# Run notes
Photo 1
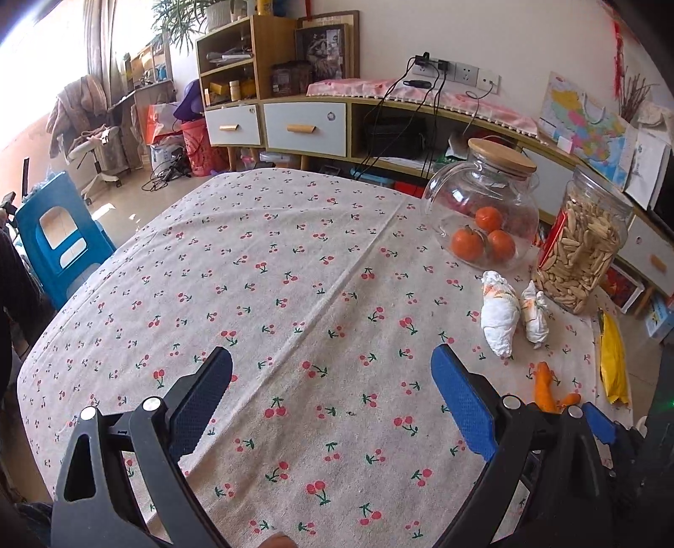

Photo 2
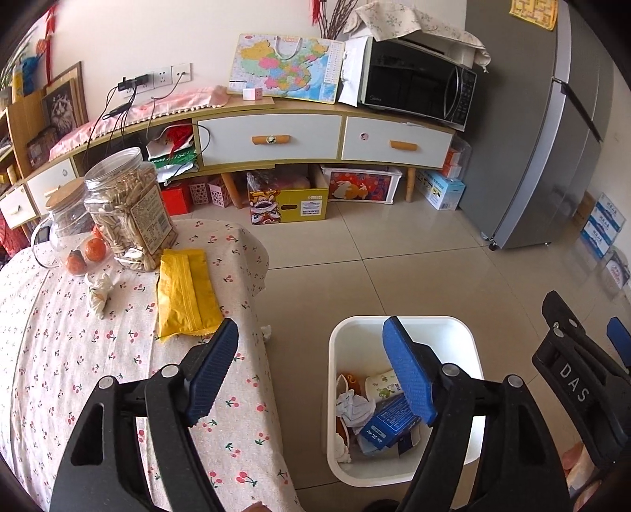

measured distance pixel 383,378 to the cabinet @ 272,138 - 74.9 centimeters
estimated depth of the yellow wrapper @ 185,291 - 24.4 centimeters
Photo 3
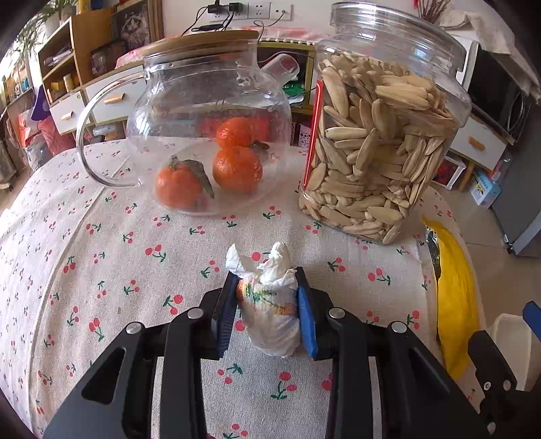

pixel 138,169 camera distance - 14.1 centimeters
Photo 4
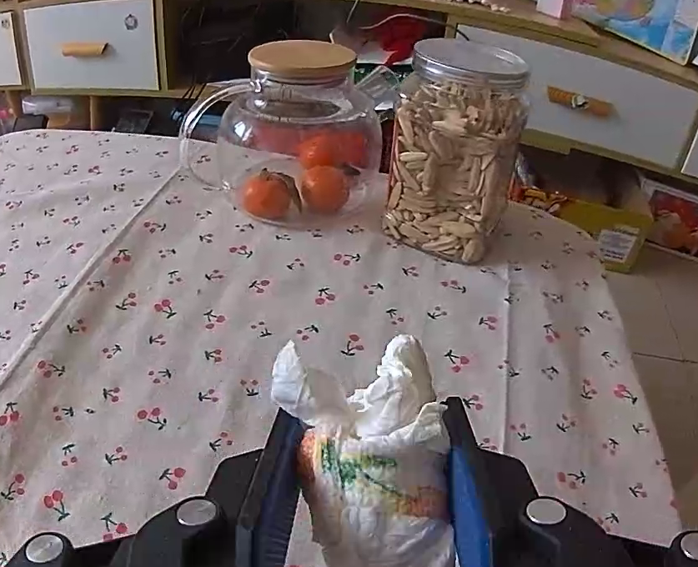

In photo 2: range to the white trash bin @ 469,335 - 30.1 centimeters
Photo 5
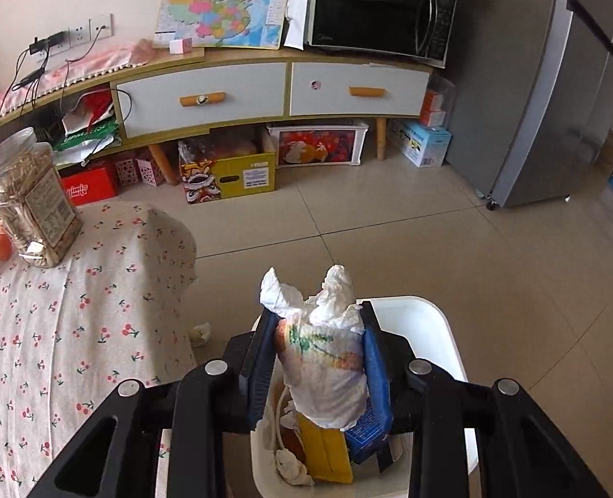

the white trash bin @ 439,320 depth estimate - 32.0 centimeters
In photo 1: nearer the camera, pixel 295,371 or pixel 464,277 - pixel 295,371
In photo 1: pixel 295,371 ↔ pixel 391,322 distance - 9.2 centimeters
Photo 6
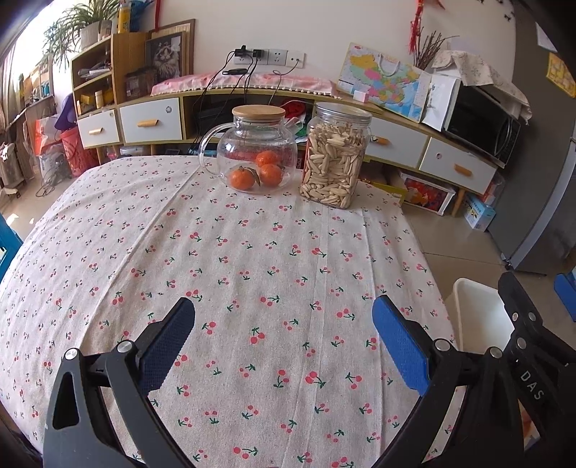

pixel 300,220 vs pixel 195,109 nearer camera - pixel 300,220
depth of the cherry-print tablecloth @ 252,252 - 26.7 centimeters
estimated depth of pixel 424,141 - 72.8 centimeters
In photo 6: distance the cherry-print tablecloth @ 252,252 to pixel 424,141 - 88.5 centimeters
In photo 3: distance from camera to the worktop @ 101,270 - 12.2 centimeters
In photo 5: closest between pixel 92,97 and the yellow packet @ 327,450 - the yellow packet @ 327,450
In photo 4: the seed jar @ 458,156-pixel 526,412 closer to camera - pixel 526,412
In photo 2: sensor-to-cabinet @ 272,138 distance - 71.8 centimeters
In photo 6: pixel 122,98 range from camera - 70.5 centimeters
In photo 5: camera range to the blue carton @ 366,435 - 33.9 centimeters
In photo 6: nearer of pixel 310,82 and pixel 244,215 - pixel 244,215
